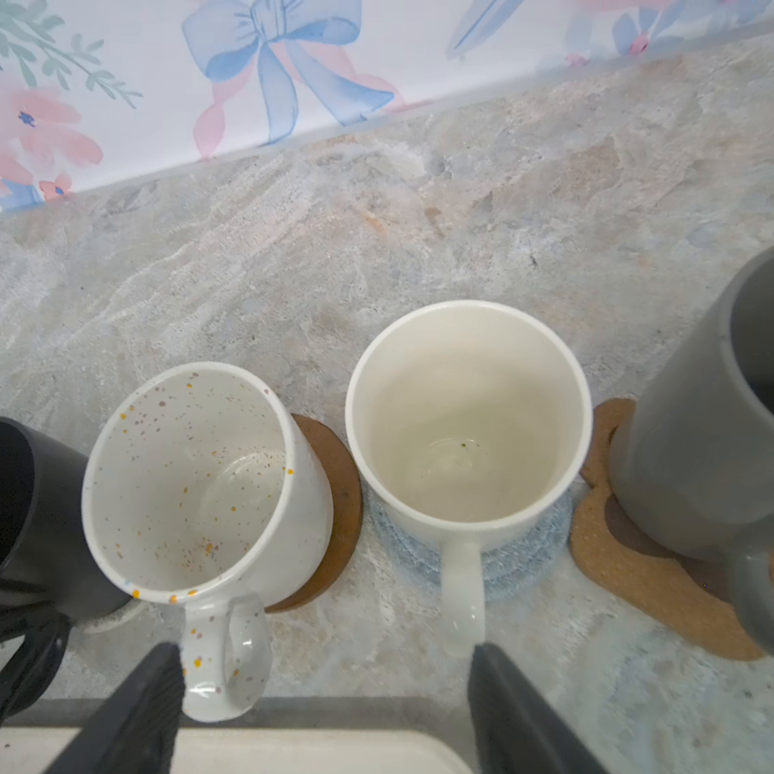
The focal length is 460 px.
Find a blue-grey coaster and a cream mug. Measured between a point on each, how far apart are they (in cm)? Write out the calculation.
Blue-grey coaster: at (516, 565), depth: about 22.7 cm
Cream mug: at (466, 395), depth: about 21.9 cm
Gap in the image plane: about 8.4 cm
Depth gap = 22.7 - 21.9 = 0.8 cm
Straight-line distance = sqrt(gap in the image plane^2 + depth gap^2) = sqrt(8.4^2 + 0.8^2) = 8.4 cm
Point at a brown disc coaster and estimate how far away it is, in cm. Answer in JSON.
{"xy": [675, 587], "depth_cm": 20.8}
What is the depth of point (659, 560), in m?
0.21
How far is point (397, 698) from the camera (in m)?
0.22
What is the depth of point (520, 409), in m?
0.20
